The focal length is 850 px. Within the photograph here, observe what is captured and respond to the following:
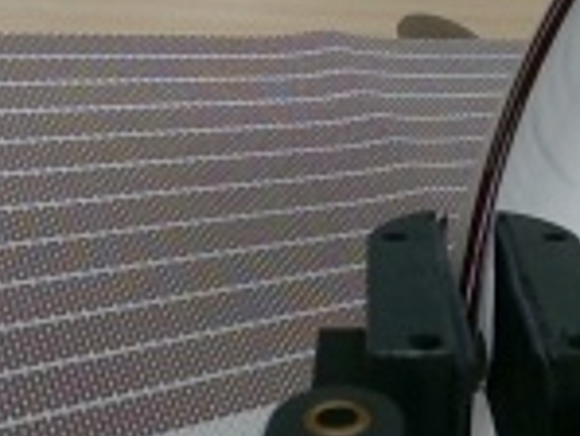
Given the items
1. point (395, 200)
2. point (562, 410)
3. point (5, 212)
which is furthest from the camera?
point (395, 200)

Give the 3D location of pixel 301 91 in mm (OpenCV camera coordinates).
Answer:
(5, -47, 315)

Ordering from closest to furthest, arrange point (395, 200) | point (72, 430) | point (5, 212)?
point (72, 430) < point (5, 212) < point (395, 200)

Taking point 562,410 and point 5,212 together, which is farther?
point 5,212

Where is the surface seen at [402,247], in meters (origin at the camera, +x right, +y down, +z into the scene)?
(0.014, 0.003, 0.099)

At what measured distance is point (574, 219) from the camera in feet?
0.48

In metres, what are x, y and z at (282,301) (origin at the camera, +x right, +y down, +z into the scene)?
(-0.001, 0.024, 0.245)

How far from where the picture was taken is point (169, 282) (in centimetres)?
23.7

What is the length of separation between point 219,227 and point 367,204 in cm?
5.5

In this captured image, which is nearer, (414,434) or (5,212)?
(414,434)

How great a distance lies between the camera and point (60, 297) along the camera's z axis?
224mm

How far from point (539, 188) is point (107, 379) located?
0.12m

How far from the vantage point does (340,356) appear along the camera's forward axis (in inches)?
3.39

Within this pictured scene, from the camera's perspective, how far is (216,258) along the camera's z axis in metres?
0.25

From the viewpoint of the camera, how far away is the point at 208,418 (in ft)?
0.69

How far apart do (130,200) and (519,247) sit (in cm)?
17.5

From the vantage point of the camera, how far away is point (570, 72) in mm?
137

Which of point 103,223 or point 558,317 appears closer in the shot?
point 558,317

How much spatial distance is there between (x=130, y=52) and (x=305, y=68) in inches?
2.58

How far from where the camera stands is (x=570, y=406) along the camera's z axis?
0.07m

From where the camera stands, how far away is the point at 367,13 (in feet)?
1.21
